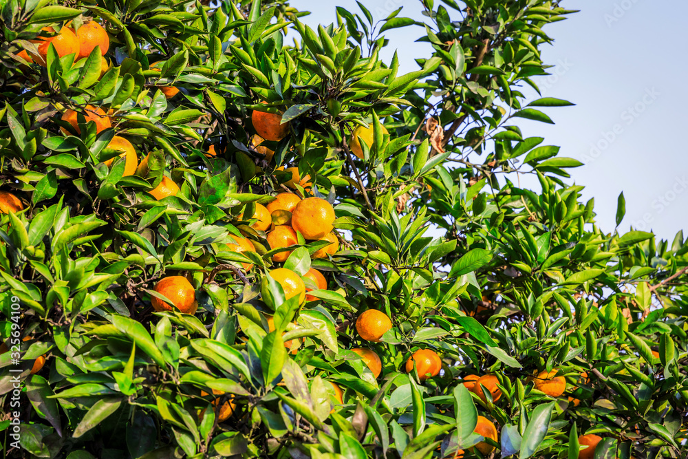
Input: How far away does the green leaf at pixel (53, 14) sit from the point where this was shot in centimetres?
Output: 99.7cm
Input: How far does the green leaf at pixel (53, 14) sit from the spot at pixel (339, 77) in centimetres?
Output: 47.2cm
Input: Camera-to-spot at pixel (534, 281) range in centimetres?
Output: 140.3cm
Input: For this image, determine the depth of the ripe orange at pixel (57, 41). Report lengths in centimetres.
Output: 108.2cm
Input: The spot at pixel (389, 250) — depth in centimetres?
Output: 121.1cm
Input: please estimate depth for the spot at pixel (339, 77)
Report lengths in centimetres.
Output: 113.6cm
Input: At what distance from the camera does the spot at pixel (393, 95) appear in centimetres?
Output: 123.9cm
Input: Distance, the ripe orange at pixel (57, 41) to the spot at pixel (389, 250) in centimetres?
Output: 68.9cm
